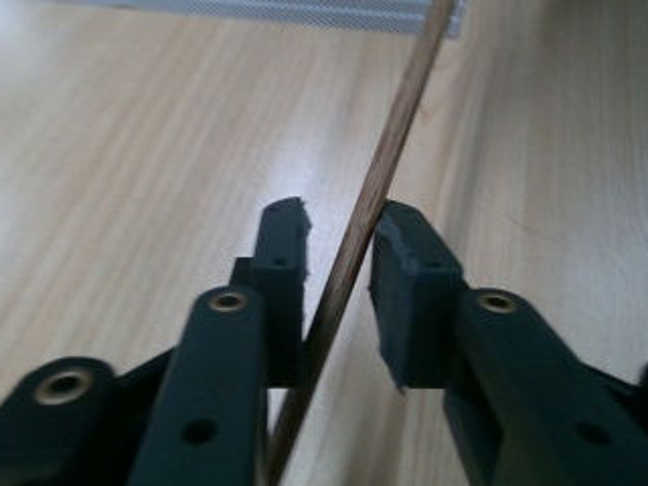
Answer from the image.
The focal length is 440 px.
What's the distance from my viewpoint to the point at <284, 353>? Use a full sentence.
The estimated depth of the point at <284, 353> from the camera is 8.4 centimetres.
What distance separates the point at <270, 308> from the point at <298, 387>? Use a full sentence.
The direct distance between the point at <270, 308> and the point at <298, 387> works out to 1.9 centimetres.
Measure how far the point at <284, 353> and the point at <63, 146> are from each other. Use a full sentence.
Going straight from the point at <284, 353> to the point at <63, 146> covers 16.7 centimetres.
